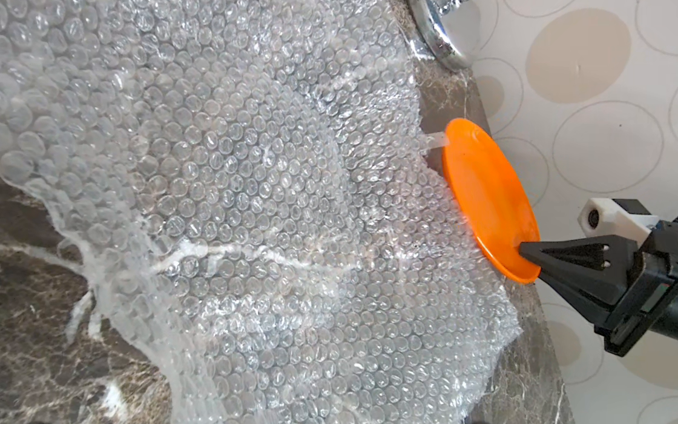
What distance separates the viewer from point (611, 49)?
1.863 feet

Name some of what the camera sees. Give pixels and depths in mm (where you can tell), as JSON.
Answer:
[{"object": "chrome wire stand", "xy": [432, 23]}, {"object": "sheet", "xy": [213, 167], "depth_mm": 213}]

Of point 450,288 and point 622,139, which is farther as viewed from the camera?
point 622,139

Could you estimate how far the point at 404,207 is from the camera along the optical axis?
362 millimetres

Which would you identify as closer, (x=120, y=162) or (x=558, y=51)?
(x=120, y=162)

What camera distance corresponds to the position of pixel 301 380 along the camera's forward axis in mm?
229

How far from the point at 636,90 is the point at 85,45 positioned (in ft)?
1.97

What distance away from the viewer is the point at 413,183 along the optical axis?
38.3cm

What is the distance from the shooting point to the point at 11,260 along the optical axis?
0.425 feet

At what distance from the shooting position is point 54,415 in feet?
0.43

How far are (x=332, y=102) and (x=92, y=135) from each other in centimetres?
18.9

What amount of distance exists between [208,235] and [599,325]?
36.0cm

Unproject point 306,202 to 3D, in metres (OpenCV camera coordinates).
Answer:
(-0.023, -0.006, 0.267)

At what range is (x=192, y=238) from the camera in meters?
0.19

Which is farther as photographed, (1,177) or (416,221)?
(416,221)

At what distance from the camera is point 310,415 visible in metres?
0.23

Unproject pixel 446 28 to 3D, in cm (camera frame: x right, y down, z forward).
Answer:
(11.3, -19.2, 49.0)

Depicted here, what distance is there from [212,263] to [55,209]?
0.08 metres
